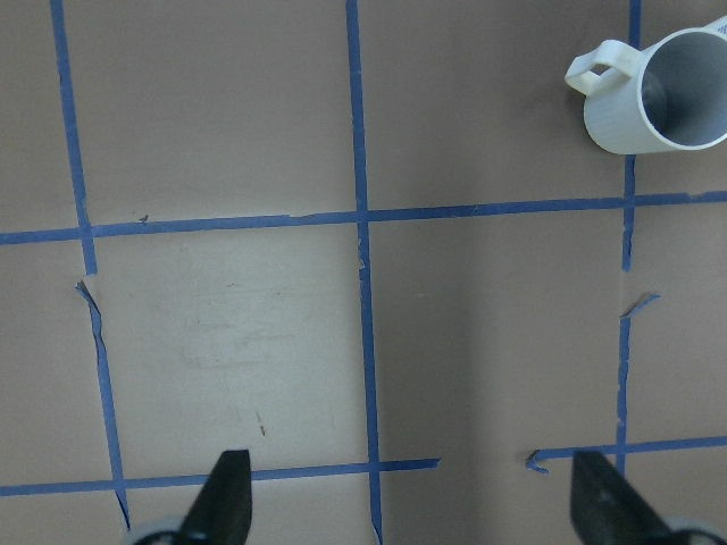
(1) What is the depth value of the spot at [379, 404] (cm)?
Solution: 49.2 cm
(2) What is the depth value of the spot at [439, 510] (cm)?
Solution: 51.1 cm
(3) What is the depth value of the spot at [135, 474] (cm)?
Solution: 49.2 cm
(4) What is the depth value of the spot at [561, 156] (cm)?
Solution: 46.2 cm
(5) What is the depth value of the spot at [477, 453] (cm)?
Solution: 50.3 cm
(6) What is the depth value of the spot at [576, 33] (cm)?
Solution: 44.6 cm
